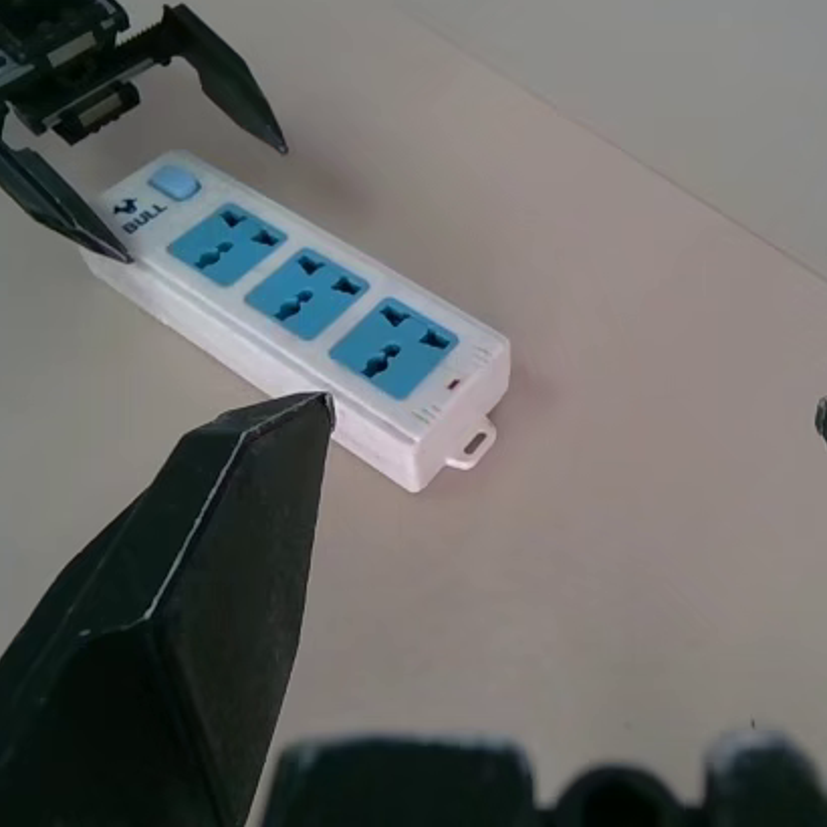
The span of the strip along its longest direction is 178 millimeters.
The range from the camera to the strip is 286 millimeters.
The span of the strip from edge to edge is 63 millimeters.
